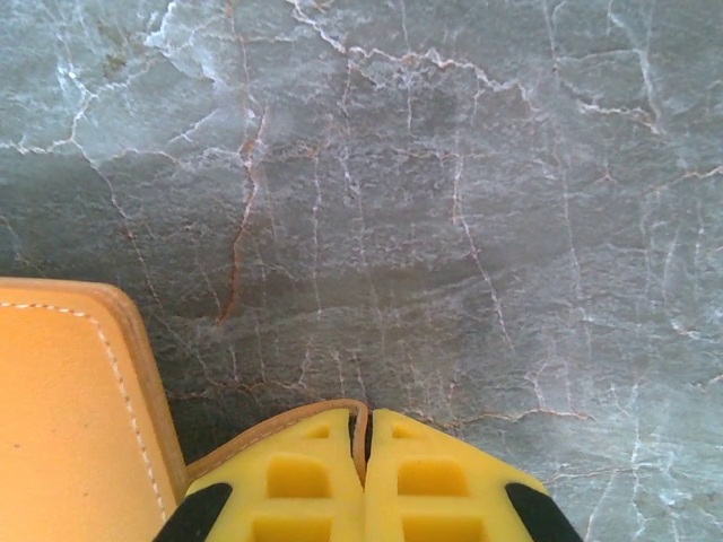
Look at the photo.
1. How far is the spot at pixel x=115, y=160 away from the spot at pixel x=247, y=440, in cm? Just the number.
6.2
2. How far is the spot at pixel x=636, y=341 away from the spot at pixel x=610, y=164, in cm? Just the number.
3.8
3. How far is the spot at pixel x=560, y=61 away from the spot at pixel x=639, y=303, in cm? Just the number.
5.0
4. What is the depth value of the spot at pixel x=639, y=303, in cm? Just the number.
8.9
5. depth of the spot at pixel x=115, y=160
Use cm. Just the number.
8.1
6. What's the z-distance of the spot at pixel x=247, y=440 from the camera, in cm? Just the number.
9.4
